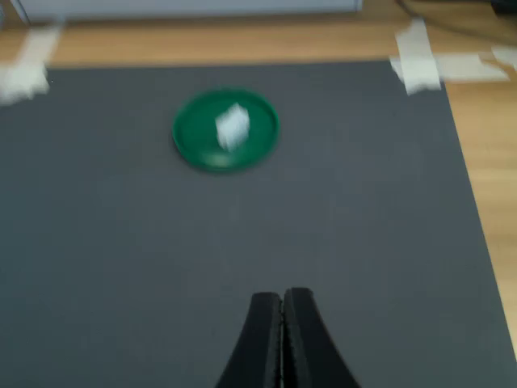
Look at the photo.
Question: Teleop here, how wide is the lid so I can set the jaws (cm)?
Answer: Approximately 8.9 cm

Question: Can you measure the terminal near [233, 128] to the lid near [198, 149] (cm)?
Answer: Approximately 3.5 cm

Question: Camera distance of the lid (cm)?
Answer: Approximately 40.4 cm

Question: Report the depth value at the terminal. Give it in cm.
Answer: Approximately 39.1 cm

